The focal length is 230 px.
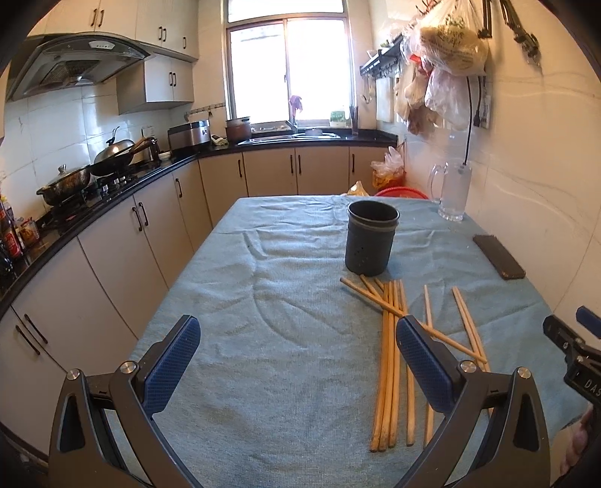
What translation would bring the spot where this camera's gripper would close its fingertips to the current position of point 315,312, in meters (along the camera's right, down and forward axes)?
(0.023, 0.050, 0.173)

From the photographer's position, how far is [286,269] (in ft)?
1.270

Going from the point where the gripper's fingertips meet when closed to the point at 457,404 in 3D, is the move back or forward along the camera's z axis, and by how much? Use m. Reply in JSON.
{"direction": "back", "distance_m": 0.085}

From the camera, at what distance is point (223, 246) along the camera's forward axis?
45.4 centimetres

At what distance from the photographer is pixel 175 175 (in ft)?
4.044

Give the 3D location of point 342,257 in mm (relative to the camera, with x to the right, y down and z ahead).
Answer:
(78, 13, 410)

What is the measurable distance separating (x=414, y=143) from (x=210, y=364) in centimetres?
136.4

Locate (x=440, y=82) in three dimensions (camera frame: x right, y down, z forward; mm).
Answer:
(506, -600, 542)

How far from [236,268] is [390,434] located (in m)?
0.342

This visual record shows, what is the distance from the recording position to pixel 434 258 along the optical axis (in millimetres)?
389

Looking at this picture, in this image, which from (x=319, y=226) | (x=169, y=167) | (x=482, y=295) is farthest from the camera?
(x=169, y=167)

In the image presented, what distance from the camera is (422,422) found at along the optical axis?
0.516 feet

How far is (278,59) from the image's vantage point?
1575 millimetres

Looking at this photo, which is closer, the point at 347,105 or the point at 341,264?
the point at 341,264

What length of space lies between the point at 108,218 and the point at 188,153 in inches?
37.24

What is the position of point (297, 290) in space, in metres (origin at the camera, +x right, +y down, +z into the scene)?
(-0.002, 0.061, 0.342)

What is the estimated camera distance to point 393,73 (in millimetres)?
1105

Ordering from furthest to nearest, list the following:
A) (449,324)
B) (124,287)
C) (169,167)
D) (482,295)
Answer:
(169,167) → (124,287) → (482,295) → (449,324)

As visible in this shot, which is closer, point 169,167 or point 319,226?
point 319,226

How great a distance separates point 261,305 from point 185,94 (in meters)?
2.117

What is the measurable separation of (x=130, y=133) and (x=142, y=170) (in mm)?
492

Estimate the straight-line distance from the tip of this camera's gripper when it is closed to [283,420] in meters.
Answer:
0.139

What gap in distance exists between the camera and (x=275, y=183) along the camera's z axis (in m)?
1.588

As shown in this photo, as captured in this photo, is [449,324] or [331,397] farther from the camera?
[449,324]

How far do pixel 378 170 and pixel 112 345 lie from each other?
1.686m

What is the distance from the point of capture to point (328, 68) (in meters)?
1.597

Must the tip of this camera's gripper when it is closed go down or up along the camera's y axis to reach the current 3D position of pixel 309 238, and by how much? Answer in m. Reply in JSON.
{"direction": "up", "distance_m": 0.057}
